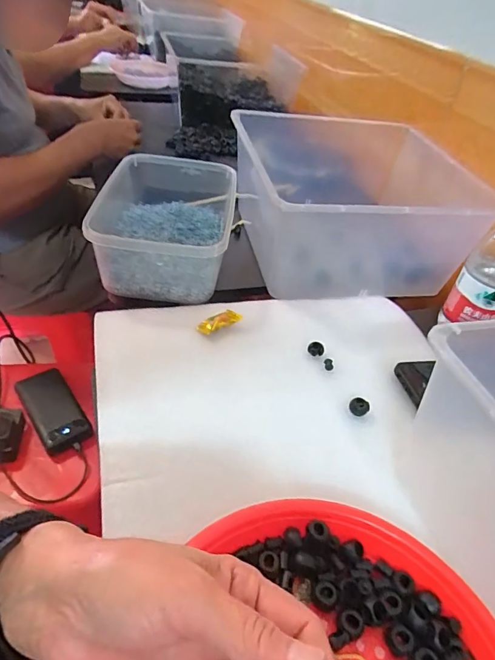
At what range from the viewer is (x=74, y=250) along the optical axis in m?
0.839

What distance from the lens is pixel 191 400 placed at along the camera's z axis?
41.8 centimetres

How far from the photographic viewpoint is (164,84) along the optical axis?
1.071 meters

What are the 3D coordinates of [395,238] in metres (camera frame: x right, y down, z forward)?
(0.205, -0.127, 0.605)

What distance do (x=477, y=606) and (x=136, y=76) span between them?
1219mm

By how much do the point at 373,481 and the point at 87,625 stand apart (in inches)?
10.34

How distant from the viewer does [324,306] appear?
1.824 ft

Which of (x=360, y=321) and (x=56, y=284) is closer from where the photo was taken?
(x=360, y=321)

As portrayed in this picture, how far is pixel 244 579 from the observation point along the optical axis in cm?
20.7

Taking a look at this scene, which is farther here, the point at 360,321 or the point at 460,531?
the point at 360,321

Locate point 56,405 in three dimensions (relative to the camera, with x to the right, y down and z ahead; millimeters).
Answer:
(-306, 121, 696)

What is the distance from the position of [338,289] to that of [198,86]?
574mm

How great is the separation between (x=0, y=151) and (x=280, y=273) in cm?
47.1

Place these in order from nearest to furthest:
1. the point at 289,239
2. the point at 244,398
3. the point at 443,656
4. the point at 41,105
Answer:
1. the point at 443,656
2. the point at 244,398
3. the point at 289,239
4. the point at 41,105

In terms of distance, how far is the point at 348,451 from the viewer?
0.394m

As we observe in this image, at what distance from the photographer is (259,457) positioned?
0.385m

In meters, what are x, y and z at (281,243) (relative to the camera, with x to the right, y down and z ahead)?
(0.054, -0.135, 0.682)

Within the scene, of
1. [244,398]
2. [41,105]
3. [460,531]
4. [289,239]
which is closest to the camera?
[460,531]

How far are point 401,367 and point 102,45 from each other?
1271mm

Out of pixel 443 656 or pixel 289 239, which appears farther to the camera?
pixel 289 239

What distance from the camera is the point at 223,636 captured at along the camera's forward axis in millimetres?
171

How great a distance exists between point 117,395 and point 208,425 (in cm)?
9.1

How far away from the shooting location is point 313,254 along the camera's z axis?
2.202ft
